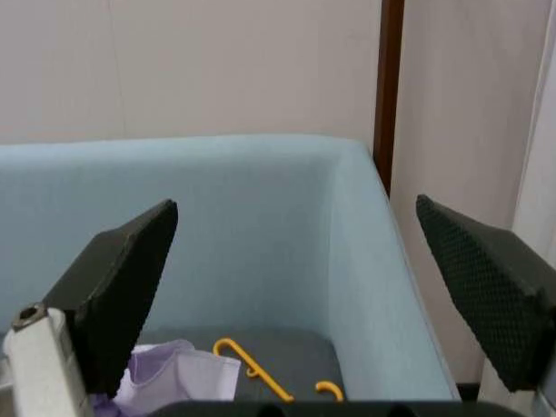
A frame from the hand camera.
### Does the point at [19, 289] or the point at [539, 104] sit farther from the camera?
My answer is the point at [19, 289].

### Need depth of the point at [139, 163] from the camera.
That's 73.1cm.

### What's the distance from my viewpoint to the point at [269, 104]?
Around 81.4cm.

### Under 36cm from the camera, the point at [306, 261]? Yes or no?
No.

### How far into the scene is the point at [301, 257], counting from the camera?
Looks like 75.7cm.

